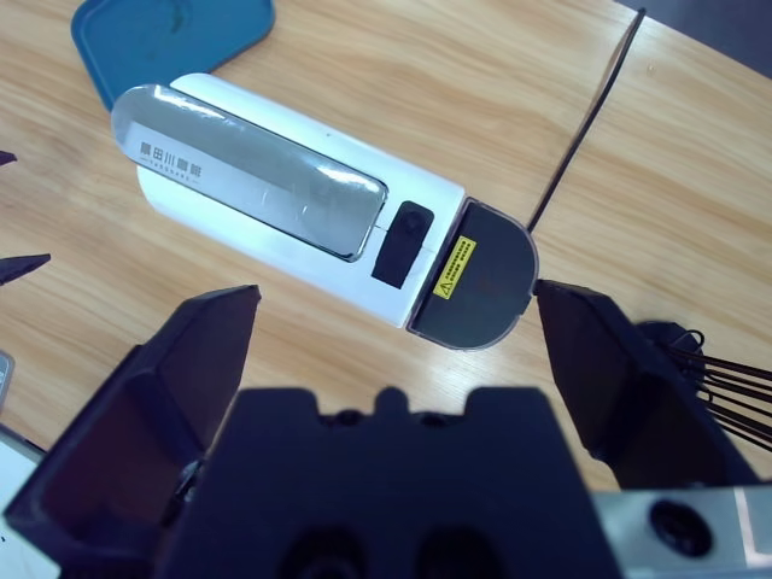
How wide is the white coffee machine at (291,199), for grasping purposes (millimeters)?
About 93 mm.
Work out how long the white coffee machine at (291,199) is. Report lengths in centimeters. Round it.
29 cm end to end.
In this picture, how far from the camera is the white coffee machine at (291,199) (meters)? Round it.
It's 0.21 m away.
